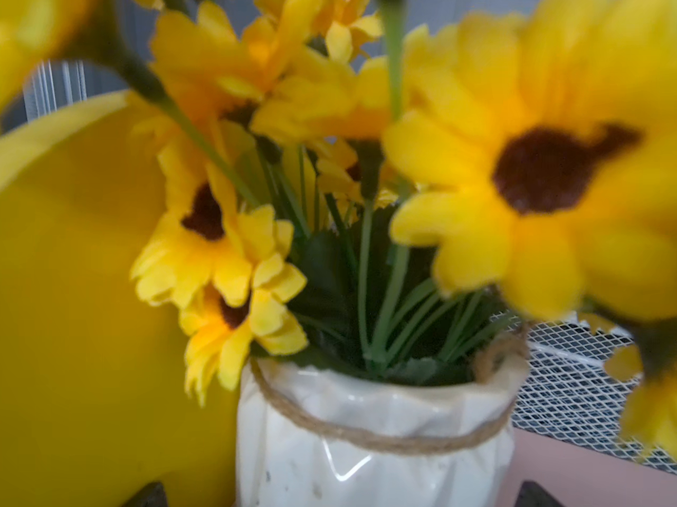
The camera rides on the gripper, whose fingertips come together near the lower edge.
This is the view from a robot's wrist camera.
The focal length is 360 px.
Input: How far across, left or right, is the sunflower pot near (372,466) from the jaws?
Output: right by 0.007 metres
Input: I'm the arm. In my wrist camera, how far is the sunflower pot near (372,466) above or below where I'm pointing?
[A] up by 0.020 metres [B] down by 0.020 metres
Output: A
